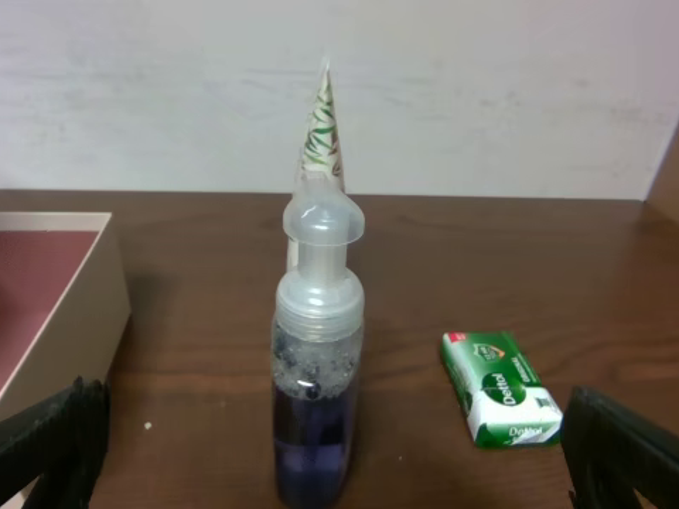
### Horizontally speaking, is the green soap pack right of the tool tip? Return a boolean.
True

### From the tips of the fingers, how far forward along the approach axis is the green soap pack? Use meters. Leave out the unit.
0.144

